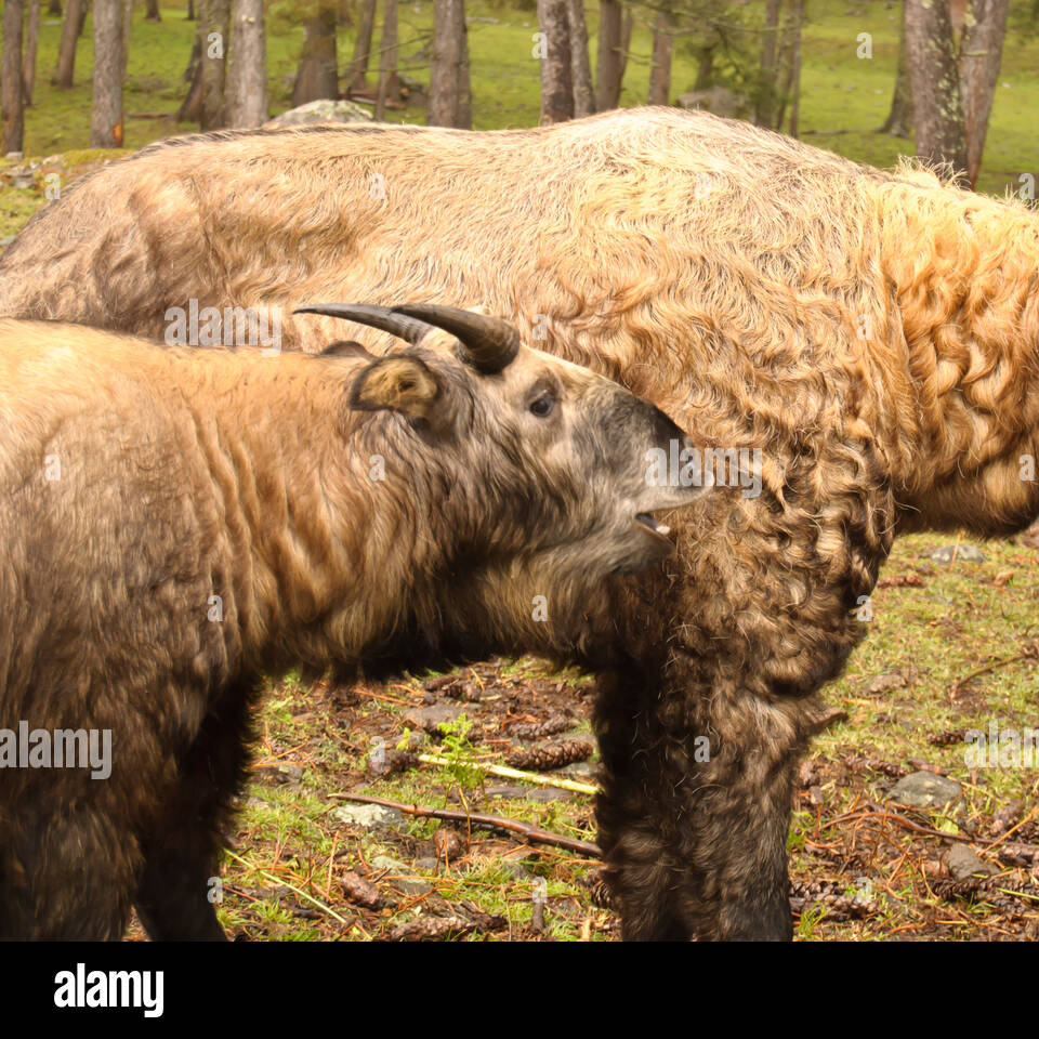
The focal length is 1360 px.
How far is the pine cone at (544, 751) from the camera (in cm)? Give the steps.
Opposite edges: (506, 764), (594, 745)
Actual size ≈ 36.2 cm
Size in the image = √((594 − 506)² + (764 − 745)²) = 90 px
Distance from the camera = focal length × actual size / size in the image = 1360 × 36.2 / 90 = 547.0 cm
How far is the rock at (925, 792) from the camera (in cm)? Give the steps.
Opposite edges: (895, 784), (957, 798)
Actual size ≈ 25.5 cm
Size in the image = √((957 − 895)² + (798 − 784)²) = 64 px
Distance from the camera = focal length × actual size / size in the image = 1360 × 25.5 / 64 = 541.9 cm
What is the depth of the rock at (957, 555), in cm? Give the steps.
Opposite edges: (930, 558), (984, 554)
Actual size ≈ 32.2 cm
Size in the image = √((984 − 930)² + (558 − 554)²) = 54 px
Distance from the camera = focal length × actual size / size in the image = 1360 × 32.2 / 54 = 811.0 cm
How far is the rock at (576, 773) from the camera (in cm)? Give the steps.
Opposite edges: (555, 769), (599, 776)
Actual size ≈ 17.9 cm
Size in the image = √((599 − 555)² + (776 − 769)²) = 45 px
Distance from the camera = focal length × actual size / size in the image = 1360 × 17.9 / 45 = 541.0 cm
